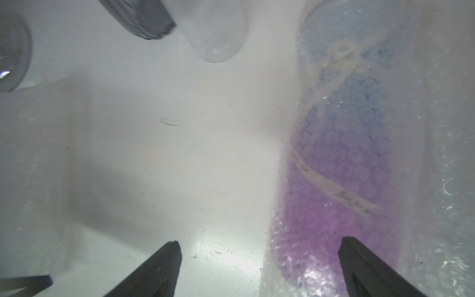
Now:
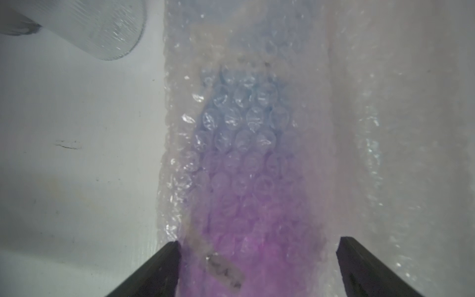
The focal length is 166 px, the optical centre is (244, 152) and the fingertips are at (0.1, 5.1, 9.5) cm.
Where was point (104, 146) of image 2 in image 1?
[196, 126]
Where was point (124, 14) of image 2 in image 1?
[236, 28]
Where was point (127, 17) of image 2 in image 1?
[236, 31]
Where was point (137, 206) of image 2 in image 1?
[216, 177]
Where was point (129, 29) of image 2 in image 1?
[234, 40]
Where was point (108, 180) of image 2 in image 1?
[196, 153]
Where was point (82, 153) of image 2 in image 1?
[178, 129]
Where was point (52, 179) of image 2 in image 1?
[152, 147]
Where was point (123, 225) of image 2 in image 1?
[202, 190]
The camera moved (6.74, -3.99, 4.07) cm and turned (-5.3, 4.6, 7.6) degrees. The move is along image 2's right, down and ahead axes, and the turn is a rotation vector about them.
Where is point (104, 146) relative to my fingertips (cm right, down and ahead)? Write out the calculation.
Same point in image 1: (196, 126)
Lens distortion: small
With the camera's turn undone = (196, 126) rotated by (5.3, -4.6, -7.6) degrees = (176, 117)
Shift in x = 176 - 104 = 72 px
Pixels from centre = 176 - 244 = -68 px
Depth = (focal length * move right - pixels from centre * move ahead) / shift = (166 * 6.74 - (-68) * 4.07) / 72 = (1118.84 - (-276.76)) / 72 = 1395.6 / 72 = 19.4 cm
Right of the camera = (x - centre x) * depth / focal length = (104 - 244) * 19.4 / 166 = -16.4 cm
Down from the camera = (y - centre y) * depth / focal length = (146 - 152) * 19.4 / 166 = -0.7 cm
From the fingertips = (right, down, depth) - fingertips = (-16.4, -0.7, 19.4) - (0.1, 5.1, 9.5) = (-16.5, -5.8, 9.9) cm
Would closing now pinch that exact spot? no
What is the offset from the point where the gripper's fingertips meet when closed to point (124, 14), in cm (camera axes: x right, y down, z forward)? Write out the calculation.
Same point in image 1: (236, 28)
Lens distortion: small
With the camera's turn undone = (236, 28) rotated by (5.3, -4.6, -7.6) degrees = (202, 4)
Shift in x = 202 - 124 = 78 px
Pixels from centre = 202 - 244 = -42 px
Depth = (focal length * move right - pixels from centre * move ahead) / shift = (166 * 6.74 - (-42) * 4.07) / 78 = (1118.84 - (-170.94)) / 78 = 1289.78 / 78 = 16.5 cm
Right of the camera: about -11.9 cm
Down from the camera: about -12.9 cm
From the fingertips = (right, down, depth) - fingertips = (-11.9, -12.9, 16.5) - (0.1, 5.1, 9.5) = (-12.0, -18.0, 7.0) cm
Would closing now pinch that exact spot? no
